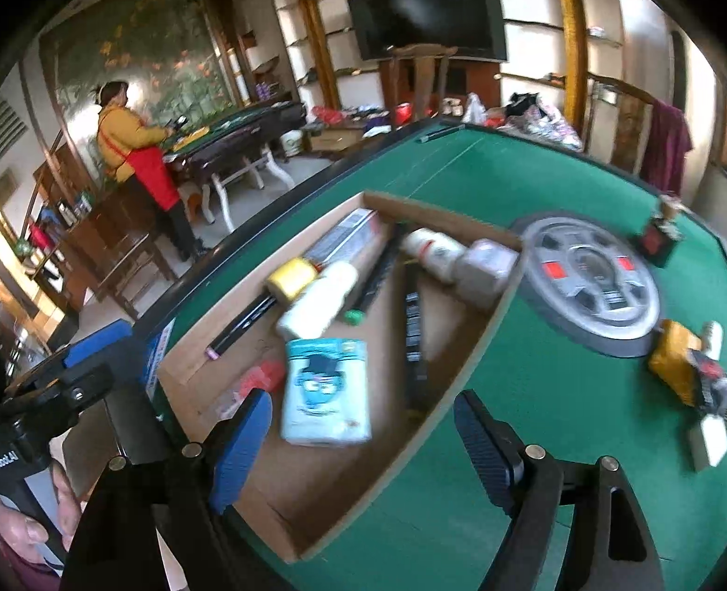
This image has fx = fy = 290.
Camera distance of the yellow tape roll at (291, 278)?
24.1 cm.
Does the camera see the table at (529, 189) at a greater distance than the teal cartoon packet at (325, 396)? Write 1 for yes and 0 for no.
1
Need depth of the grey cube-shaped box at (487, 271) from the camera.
20.0 cm.
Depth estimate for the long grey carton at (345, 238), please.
27.9 cm.
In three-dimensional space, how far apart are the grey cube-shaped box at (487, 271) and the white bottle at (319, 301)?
13.1 cm.
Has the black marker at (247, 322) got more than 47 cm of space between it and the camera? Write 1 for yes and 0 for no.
0
